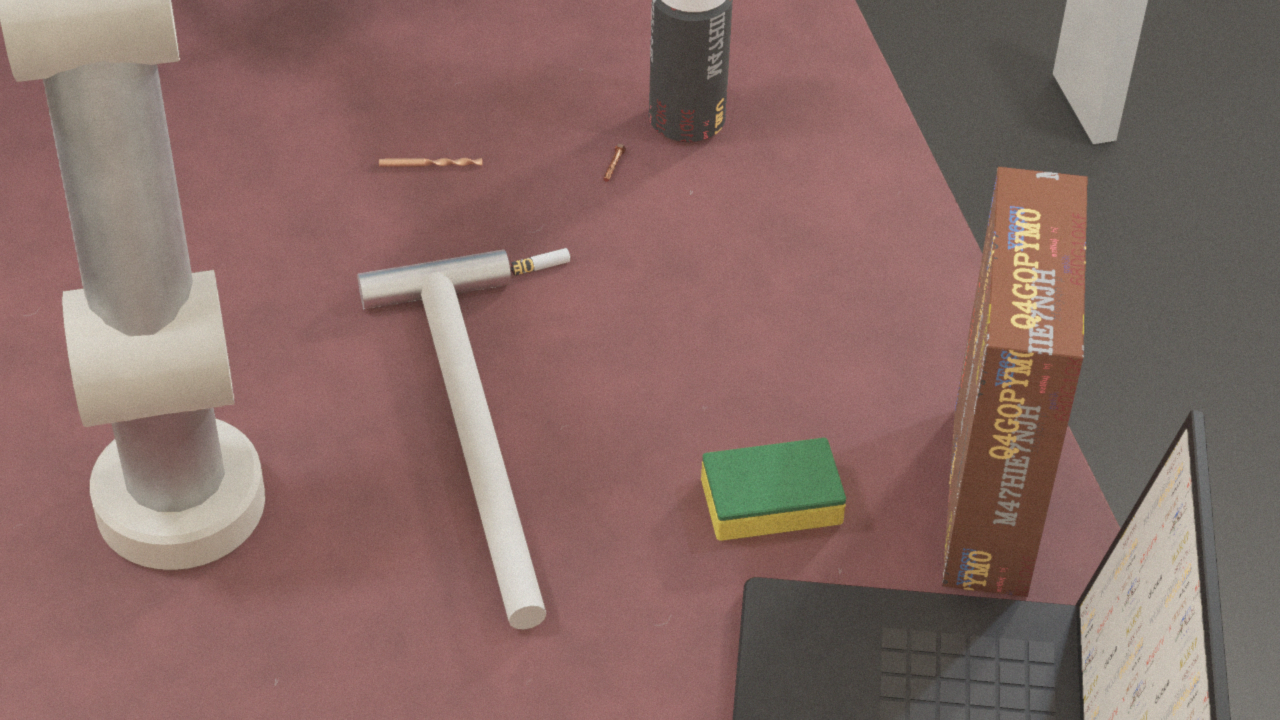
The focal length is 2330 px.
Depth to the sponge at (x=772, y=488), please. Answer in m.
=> 1.58
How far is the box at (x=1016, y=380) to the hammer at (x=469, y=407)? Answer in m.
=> 0.41
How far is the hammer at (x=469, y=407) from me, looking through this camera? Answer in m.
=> 1.63
